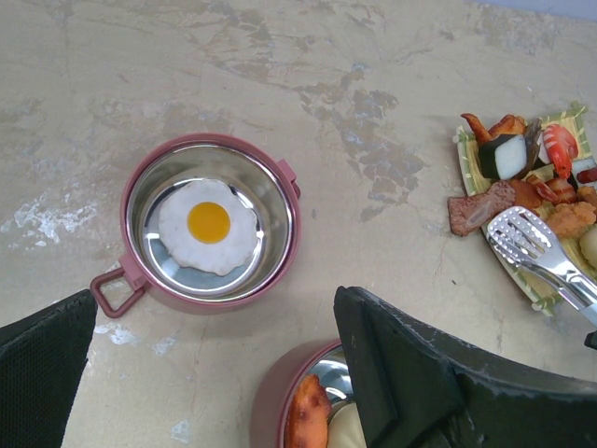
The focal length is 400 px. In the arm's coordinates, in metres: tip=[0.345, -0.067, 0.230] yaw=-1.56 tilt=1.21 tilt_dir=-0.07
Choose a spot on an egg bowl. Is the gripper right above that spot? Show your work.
Egg bowl: at (131, 201)
Spot straight below the gripper: (181, 342)
Gap right in the image ≈ -0.049 m
Gap up in the image ≈ 0.101 m
Image right, in the arm's axes = (cos(yaw), sin(yaw)) = (cos(-1.56), sin(-1.56)) = (0.011, -1.000)
Image up, in the arm's axes = (-sin(yaw), cos(yaw)) = (1.000, 0.011)
Move = gap right * image right + gap up * image up = -0.049 * (0.011, -1.000) + 0.101 * (1.000, 0.011) = (0.100, 0.050) m
New position = tip + move = (0.345, -0.067) + (0.100, 0.050) = (0.445, -0.017) m
Distance to move = sqrt(0.100^2 + 0.050^2) = 0.112 m
Lined up (within 0.02 m)? 0.112 >= 0.02, so no
